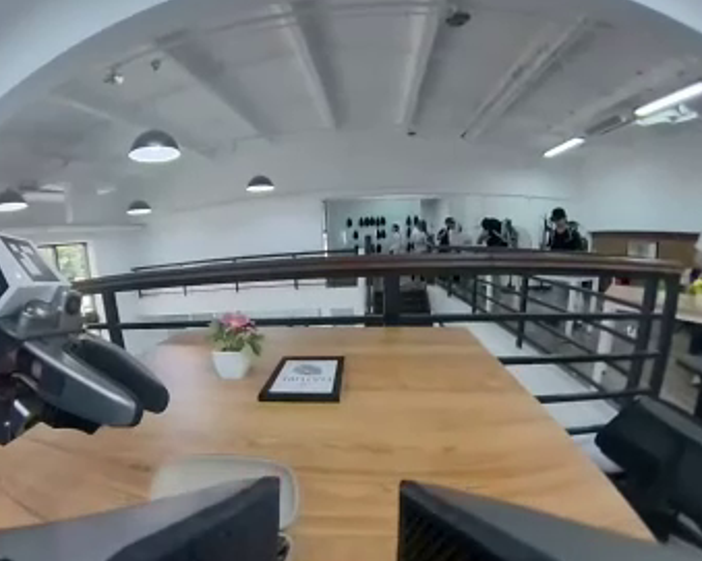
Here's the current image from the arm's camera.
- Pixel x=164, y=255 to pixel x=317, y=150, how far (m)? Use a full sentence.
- Pixel x=164, y=255 and pixel x=317, y=150 are 3.90 m apart.
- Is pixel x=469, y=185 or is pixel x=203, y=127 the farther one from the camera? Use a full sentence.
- Comparing how far pixel x=469, y=185 and pixel x=203, y=127 are from the camera, the farther is pixel x=469, y=185.
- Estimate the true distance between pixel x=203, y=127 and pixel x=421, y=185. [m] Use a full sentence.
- Pixel x=421, y=185 lies at a distance from pixel x=203, y=127 of about 4.00 m.
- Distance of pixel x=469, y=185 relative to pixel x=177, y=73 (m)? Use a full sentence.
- In the real scene, pixel x=177, y=73 and pixel x=469, y=185 are separated by 5.11 m, point to point.
